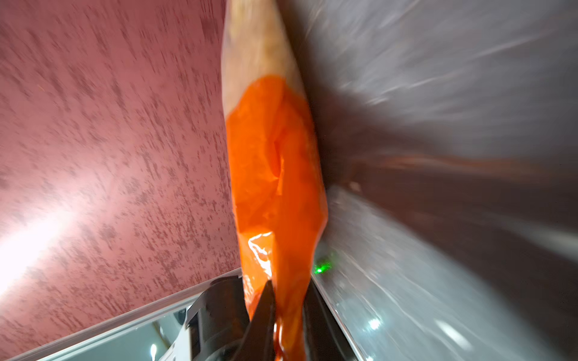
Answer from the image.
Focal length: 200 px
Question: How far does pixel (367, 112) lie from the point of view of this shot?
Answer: Approx. 10.4 centimetres.

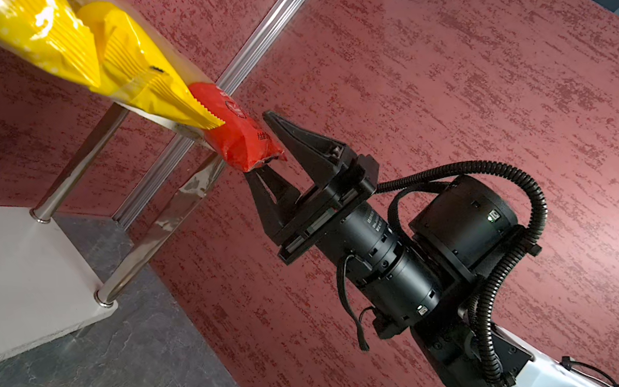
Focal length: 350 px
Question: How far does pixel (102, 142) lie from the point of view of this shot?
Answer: Approx. 46.5 centimetres.

